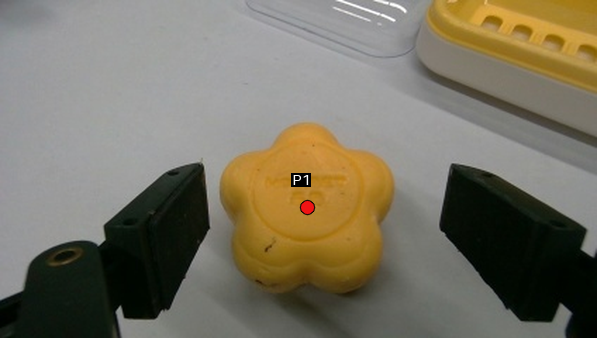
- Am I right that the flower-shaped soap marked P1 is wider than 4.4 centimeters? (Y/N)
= Y
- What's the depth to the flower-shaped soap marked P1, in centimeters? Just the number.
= 10.2
